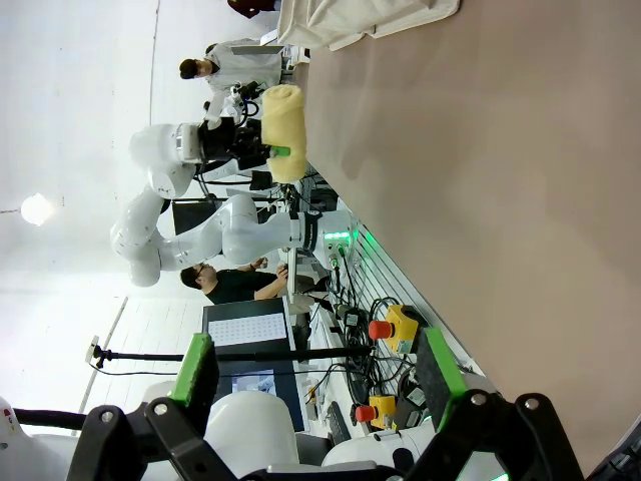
### Before I do anything, I need to know how wide the yellow towel at column 283, row 125 is. Round it. Tell me briefly.
About 3 in.

### I want to know how far the yellow towel at column 283, row 125 is from the camera. Round it. Tell me briefly.
26 in or so.

### Judging from the image, how far is the basket at column 366, row 20 from the yellow towel at column 283, row 125? Round it. Tell me briefly.
approx 12 in

